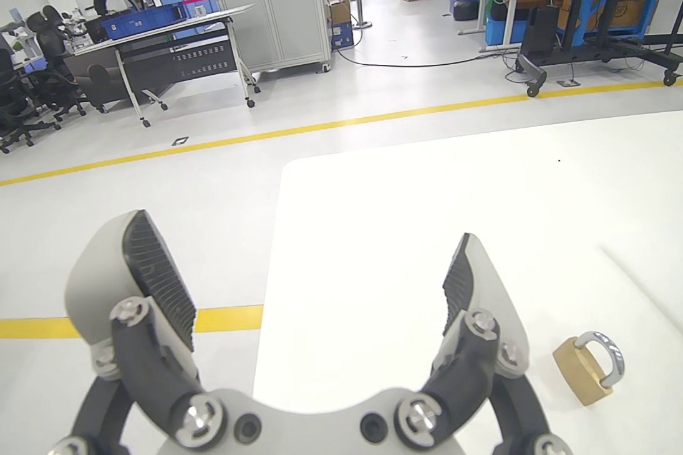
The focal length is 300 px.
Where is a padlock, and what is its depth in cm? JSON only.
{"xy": [586, 368], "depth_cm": 21.4}
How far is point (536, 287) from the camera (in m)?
0.294
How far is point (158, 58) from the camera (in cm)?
267.9
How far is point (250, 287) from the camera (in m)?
1.253
